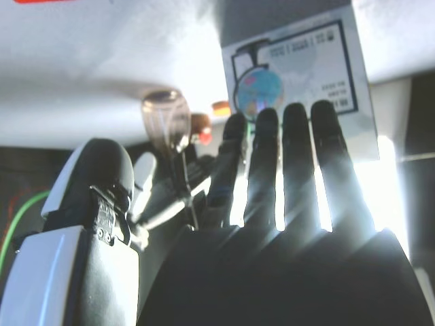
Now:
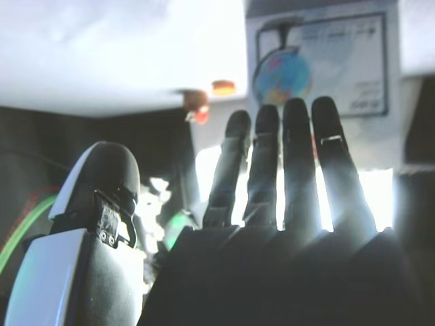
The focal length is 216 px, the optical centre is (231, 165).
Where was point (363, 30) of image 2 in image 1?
[323, 39]
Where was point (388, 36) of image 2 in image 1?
[346, 40]
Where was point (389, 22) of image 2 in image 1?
[345, 27]
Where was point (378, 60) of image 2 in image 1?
[341, 62]
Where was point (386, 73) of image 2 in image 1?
[350, 72]
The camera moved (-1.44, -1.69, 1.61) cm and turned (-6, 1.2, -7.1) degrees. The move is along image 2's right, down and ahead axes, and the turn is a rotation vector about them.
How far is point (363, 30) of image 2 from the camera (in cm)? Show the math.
Same point in image 1: (323, 39)
Lens distortion: too large to triangulate
Depth by eye ≈ 20.2 cm
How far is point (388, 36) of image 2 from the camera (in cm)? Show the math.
Same point in image 1: (346, 40)
Lens distortion: too large to triangulate
Depth by eye ≈ 19.6 cm
